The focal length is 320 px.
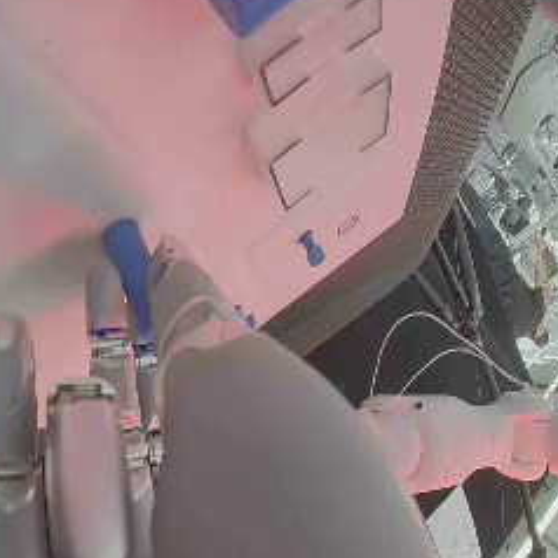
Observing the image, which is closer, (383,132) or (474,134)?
(383,132)

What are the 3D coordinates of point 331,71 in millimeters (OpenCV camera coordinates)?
(23, -68, 124)

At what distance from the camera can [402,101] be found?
0.191 meters

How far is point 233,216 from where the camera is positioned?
0.181 m

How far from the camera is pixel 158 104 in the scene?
103mm

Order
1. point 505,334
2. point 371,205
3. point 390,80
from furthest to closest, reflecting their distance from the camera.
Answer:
point 505,334 > point 371,205 > point 390,80

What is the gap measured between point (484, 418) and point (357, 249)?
0.999ft

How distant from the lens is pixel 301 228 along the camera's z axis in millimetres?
236

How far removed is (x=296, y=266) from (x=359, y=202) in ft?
0.235

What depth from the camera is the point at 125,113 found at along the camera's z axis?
0.098m

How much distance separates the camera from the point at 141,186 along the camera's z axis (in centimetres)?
12.4

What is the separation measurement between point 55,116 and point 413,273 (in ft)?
2.657

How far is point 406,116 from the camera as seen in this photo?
20.6 centimetres

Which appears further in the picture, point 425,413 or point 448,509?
point 448,509

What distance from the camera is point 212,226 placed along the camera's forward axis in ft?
0.571

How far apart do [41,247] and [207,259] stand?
102 mm

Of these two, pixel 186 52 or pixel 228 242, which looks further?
pixel 228 242

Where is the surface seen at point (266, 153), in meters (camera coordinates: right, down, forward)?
(-0.005, -0.043, 0.137)

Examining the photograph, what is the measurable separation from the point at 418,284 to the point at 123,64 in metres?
0.809

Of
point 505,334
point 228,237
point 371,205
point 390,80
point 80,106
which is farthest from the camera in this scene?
point 505,334

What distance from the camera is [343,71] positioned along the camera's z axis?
12.6 centimetres

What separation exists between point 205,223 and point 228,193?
1.9 centimetres

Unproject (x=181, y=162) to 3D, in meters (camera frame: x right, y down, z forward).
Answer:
(-0.039, -0.040, 0.129)
